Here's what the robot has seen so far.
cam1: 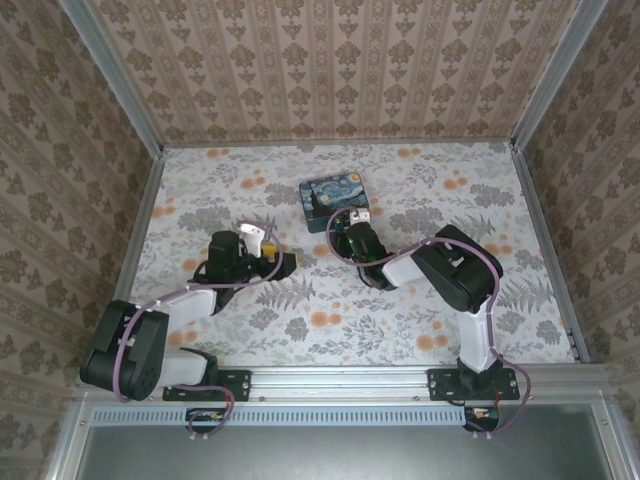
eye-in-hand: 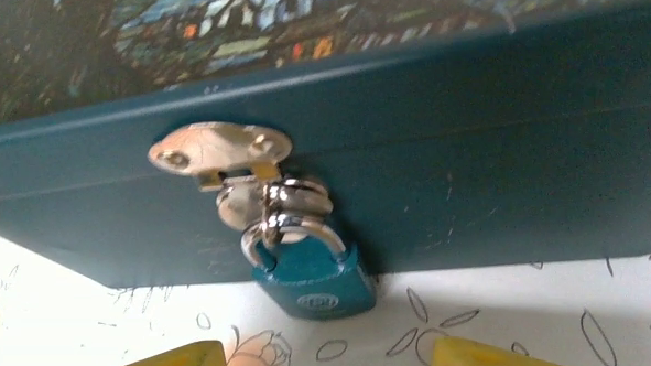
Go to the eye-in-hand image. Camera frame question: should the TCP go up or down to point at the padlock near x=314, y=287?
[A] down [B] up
B
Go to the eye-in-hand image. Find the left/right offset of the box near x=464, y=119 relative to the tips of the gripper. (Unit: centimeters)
2 centimetres right
